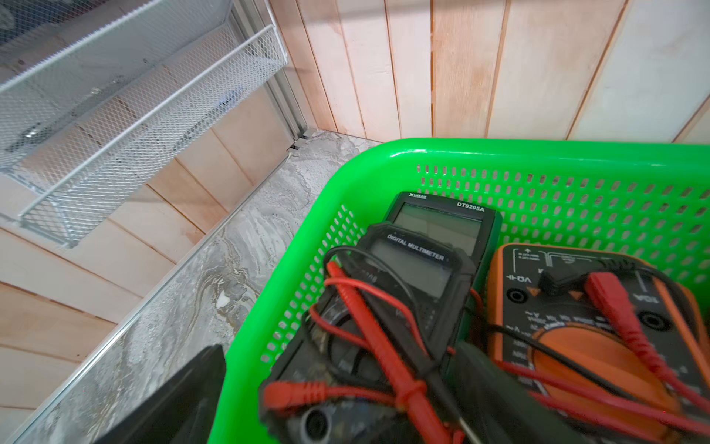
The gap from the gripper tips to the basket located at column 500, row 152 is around 6.8 inches.
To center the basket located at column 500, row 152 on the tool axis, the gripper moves 4.5 inches right and 1.9 inches up.
